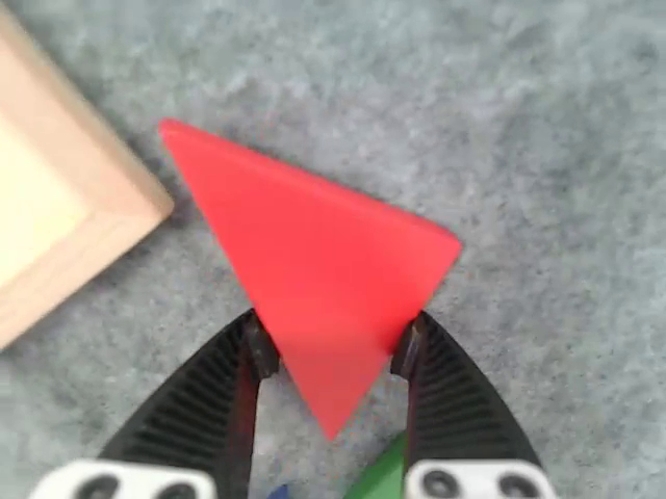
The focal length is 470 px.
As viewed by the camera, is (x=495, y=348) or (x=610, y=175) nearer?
(x=610, y=175)

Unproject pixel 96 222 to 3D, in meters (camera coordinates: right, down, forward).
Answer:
(-0.052, -0.006, 0.099)

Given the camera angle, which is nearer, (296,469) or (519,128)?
(519,128)

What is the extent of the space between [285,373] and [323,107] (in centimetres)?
7.1

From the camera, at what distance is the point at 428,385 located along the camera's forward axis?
0.317 ft

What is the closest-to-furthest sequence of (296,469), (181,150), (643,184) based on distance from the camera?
(181,150)
(643,184)
(296,469)

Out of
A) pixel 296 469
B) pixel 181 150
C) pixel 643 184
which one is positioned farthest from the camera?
pixel 296 469

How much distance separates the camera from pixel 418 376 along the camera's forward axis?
0.100m

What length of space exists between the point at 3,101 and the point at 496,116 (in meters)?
0.099

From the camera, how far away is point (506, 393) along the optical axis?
13.7cm

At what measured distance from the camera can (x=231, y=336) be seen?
107 mm

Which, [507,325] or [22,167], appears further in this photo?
[507,325]

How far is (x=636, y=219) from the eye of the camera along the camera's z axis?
115mm

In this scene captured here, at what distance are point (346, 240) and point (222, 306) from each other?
0.039m

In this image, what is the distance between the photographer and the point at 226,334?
0.107 m

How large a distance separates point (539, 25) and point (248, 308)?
9.1cm

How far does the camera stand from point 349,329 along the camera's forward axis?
0.114 m

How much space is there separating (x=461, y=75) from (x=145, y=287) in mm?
88

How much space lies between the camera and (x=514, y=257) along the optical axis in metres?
0.118

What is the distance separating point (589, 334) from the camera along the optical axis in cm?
12.9

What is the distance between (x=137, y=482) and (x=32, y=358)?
74 millimetres

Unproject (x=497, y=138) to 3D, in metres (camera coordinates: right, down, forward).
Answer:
(0.034, -0.025, 0.104)

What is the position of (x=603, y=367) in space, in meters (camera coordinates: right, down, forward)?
(0.074, 0.034, 0.135)
